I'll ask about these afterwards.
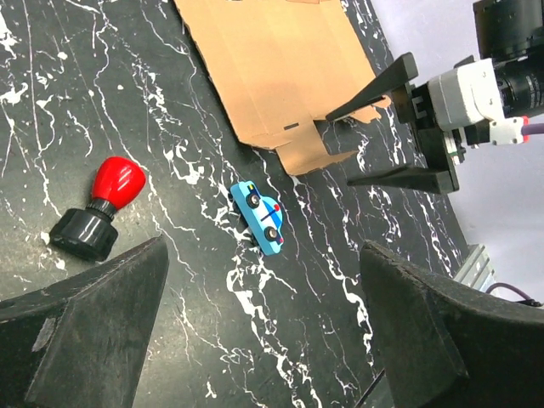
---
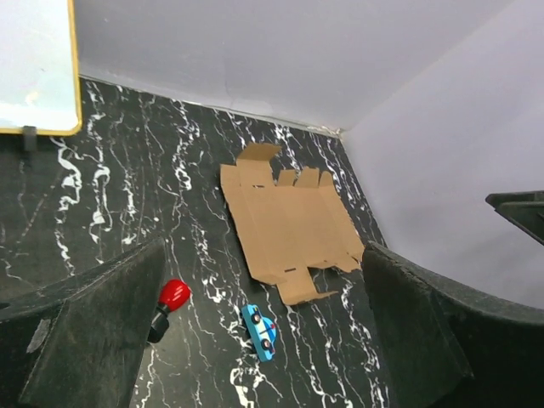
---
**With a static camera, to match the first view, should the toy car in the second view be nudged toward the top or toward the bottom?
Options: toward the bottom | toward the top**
toward the top

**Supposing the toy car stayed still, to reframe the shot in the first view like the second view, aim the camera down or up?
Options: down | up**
up

